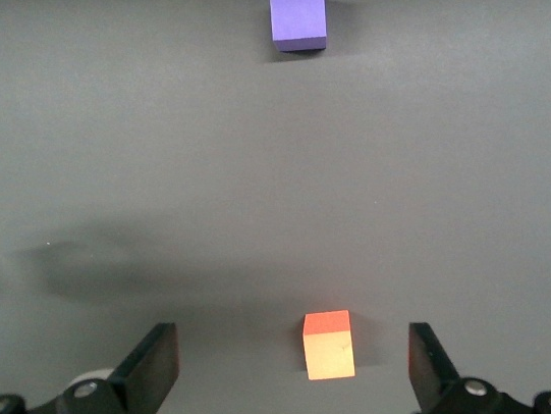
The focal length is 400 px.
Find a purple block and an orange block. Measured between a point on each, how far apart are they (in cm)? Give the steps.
Purple block: at (297, 14), depth ~ 44.0 cm
Orange block: at (328, 344), depth ~ 50.3 cm
Gap in the image plane ~ 39.4 cm
Depth gap = 50.3 - 44.0 = 6.3 cm
Distance = sqrt(gap in the image plane**2 + depth gap**2) = sqrt(39.4**2 + 6.3**2) = 39.9 cm
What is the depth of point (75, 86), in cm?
52.2
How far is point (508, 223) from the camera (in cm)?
52.4
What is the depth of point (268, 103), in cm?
51.4
